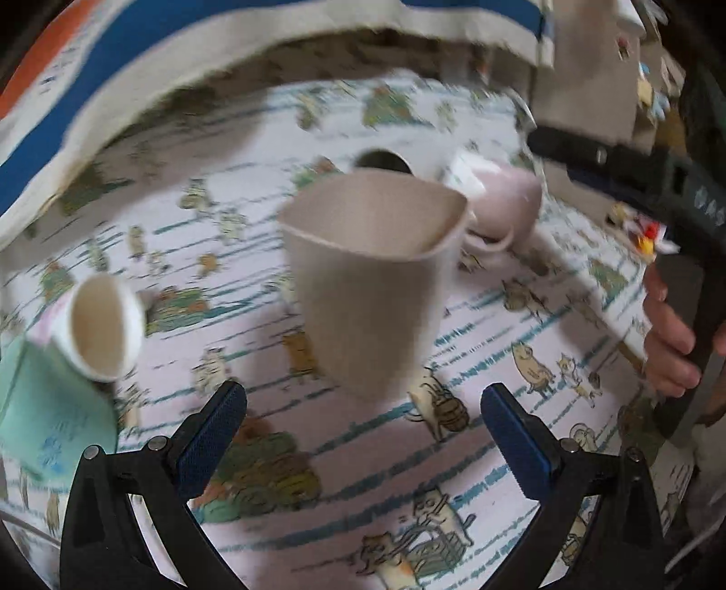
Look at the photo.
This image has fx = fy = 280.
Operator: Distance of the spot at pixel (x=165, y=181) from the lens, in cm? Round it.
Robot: roughly 23 cm
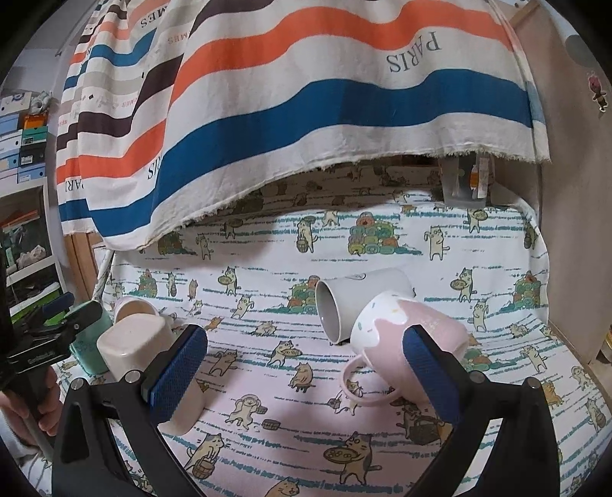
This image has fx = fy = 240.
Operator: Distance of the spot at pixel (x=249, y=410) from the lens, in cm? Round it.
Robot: roughly 19 cm
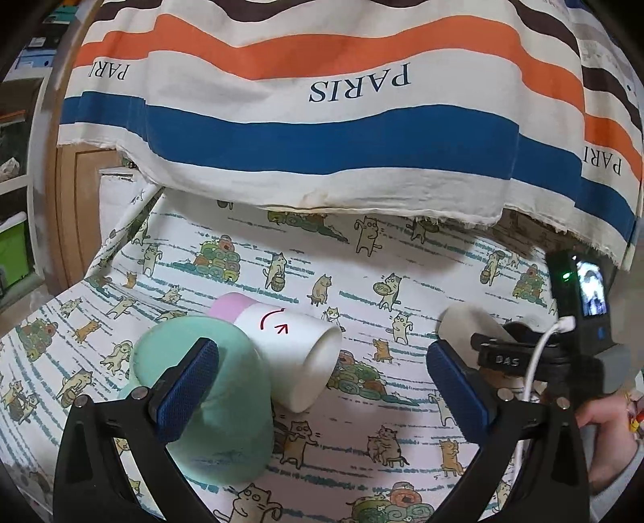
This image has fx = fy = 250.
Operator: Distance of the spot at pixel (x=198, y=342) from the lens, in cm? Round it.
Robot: roughly 10 cm
